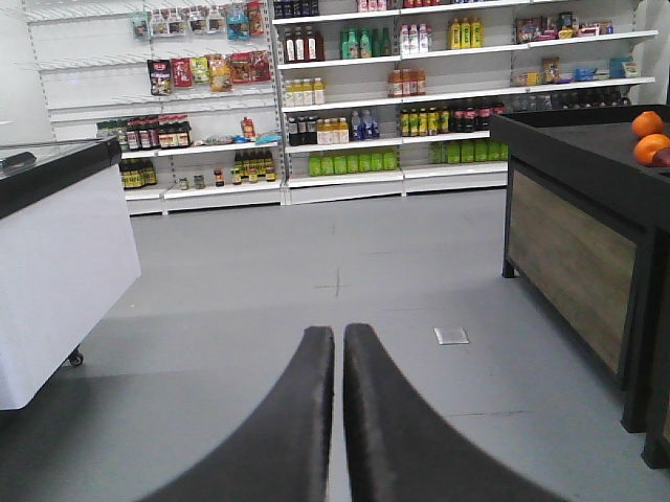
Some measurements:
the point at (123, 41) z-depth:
3938 mm
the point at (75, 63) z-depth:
3987 mm
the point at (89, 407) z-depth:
1719 mm
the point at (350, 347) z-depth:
113 mm
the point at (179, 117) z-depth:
4015 mm
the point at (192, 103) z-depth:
4053 mm
